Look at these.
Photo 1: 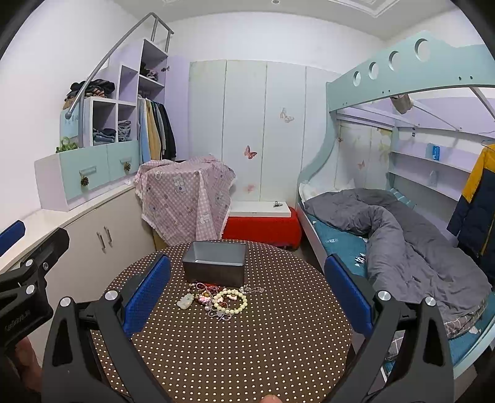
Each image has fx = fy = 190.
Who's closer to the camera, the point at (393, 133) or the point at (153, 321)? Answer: point at (153, 321)
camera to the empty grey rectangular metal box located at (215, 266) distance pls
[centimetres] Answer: 39.8
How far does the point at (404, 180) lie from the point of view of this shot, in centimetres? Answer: 151.9
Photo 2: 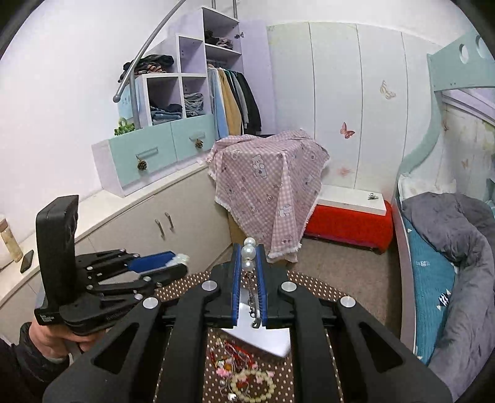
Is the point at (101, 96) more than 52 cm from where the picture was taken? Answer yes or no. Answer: yes
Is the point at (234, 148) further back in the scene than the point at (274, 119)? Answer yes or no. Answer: no
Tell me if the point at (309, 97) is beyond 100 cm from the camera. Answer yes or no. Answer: yes
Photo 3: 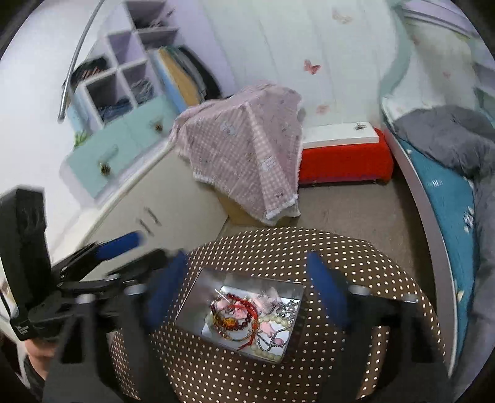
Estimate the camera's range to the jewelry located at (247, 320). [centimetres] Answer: 23.0
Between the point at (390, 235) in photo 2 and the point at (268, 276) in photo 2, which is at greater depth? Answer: point at (390, 235) in photo 2
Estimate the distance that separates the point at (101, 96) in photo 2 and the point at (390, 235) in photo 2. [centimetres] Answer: 220.1
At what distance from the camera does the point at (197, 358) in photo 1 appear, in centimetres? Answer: 23.1
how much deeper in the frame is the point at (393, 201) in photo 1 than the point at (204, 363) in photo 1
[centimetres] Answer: 106.0
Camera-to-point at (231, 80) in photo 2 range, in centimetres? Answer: 119.5
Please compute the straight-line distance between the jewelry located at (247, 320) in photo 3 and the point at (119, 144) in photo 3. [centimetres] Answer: 93.3
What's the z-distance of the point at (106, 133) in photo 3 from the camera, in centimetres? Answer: 68.3
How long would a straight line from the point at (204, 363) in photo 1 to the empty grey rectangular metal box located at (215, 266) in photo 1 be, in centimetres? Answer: 21.3
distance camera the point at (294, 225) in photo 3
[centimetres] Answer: 123.9
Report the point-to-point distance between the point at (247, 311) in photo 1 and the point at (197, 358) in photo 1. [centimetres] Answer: 14.8
